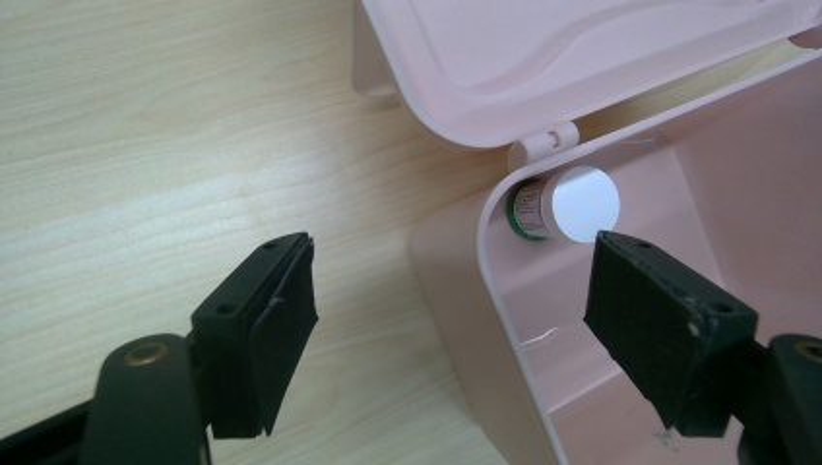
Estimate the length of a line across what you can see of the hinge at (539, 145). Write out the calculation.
True size ≈ 2.2 cm
Edges: (509, 157), (576, 132)
Size in the image = sqrt((576 - 509)^2 + (157 - 132)^2) = 72 px
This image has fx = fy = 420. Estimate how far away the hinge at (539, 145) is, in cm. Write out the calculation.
Distance from the camera = focal length * true size / size in the image = 420 * 2.2 / 72 = 12.8 cm
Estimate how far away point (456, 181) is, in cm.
26.1
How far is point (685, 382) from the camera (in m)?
0.071
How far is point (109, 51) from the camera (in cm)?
21.8
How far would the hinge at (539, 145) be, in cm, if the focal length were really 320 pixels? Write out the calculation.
Distance from the camera = focal length * true size / size in the image = 320 * 2.2 / 72 = 9.8 cm
